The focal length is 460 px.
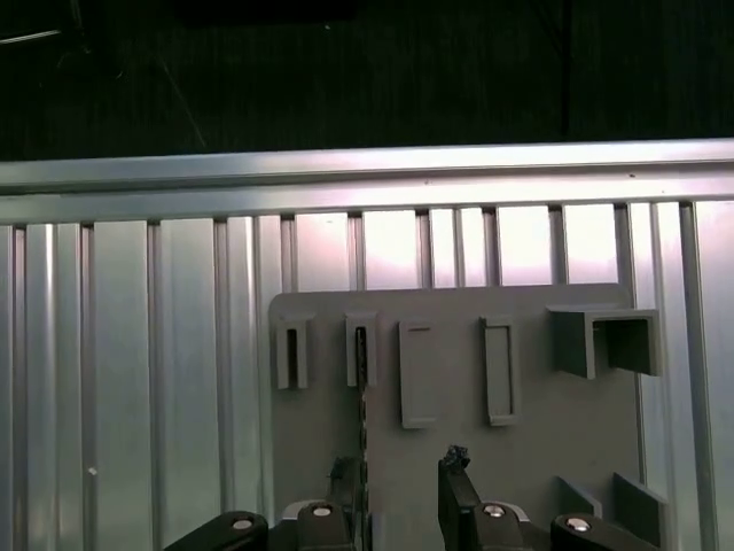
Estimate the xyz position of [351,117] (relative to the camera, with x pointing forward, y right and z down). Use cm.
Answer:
(108.2, -3.3, -39.1)

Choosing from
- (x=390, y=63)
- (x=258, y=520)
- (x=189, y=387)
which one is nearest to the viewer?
(x=258, y=520)

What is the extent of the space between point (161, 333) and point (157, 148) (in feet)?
3.17

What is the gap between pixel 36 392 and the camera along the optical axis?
25.9 centimetres

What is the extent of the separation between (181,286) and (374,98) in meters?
0.94

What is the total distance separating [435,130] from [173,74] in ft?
2.11

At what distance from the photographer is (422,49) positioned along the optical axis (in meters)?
1.09

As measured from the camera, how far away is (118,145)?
1081 mm

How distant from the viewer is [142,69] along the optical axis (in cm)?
108.6

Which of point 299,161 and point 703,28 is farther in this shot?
point 703,28

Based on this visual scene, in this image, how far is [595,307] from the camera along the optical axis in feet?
0.86

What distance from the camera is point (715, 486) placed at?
0.861 ft

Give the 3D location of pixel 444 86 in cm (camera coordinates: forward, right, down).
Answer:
(108.9, 19.0, -46.9)

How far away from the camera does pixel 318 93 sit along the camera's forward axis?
108.4cm

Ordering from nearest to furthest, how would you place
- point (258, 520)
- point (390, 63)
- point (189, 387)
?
point (258, 520) < point (189, 387) < point (390, 63)

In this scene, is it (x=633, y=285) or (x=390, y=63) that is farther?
(x=390, y=63)

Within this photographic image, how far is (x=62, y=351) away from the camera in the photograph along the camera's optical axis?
26.0 centimetres

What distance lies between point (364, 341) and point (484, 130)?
97.8cm

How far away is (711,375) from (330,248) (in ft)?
0.78

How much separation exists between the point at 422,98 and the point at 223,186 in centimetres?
92.5

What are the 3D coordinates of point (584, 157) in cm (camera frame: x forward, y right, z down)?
(27.0, 13.1, -7.4)

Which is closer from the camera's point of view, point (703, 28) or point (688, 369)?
point (688, 369)

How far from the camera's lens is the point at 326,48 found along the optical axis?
1.09m
